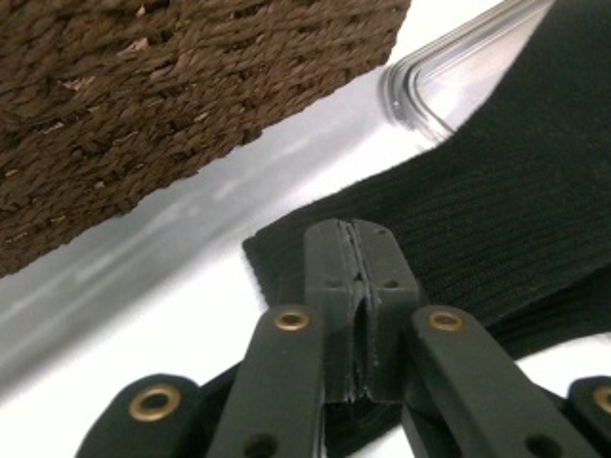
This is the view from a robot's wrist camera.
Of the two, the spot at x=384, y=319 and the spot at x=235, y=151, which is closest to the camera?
the spot at x=384, y=319
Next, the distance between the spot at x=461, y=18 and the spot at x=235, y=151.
0.147 m
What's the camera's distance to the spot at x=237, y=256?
0.144 m
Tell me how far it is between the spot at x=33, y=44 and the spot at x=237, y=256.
0.084 m
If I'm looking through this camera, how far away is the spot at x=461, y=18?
0.217 m
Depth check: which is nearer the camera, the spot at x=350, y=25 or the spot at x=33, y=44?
the spot at x=33, y=44
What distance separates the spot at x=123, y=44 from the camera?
0.096 m
